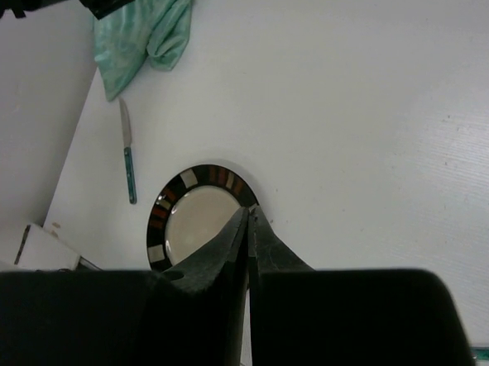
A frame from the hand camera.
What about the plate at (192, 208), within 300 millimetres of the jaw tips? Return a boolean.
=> false
